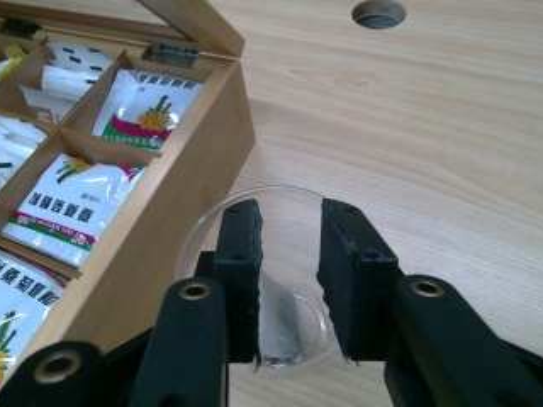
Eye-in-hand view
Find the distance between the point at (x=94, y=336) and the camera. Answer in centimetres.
16.0 cm
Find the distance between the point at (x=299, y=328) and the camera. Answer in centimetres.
20.2 cm
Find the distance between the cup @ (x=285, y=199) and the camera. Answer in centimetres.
25.4 cm
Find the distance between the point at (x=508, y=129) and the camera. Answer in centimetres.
26.7 cm
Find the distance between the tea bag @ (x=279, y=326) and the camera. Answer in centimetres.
17.9 cm
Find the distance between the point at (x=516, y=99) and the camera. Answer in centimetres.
28.1 cm
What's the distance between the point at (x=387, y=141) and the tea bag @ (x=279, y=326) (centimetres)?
16.1 cm
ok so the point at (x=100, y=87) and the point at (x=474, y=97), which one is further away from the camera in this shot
the point at (x=474, y=97)
